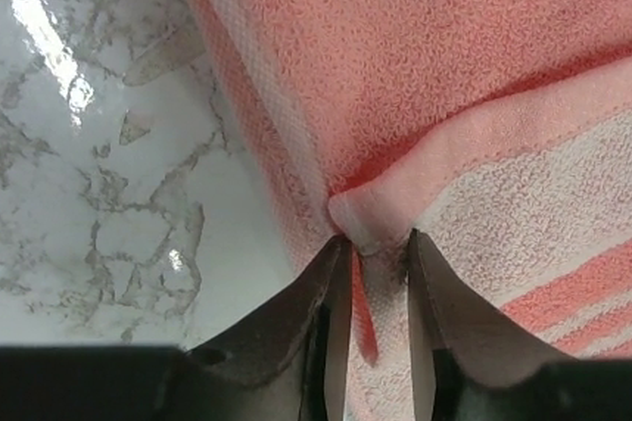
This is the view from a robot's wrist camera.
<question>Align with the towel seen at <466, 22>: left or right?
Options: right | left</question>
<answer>right</answer>
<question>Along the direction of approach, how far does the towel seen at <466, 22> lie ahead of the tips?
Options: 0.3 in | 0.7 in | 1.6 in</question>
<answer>1.6 in</answer>
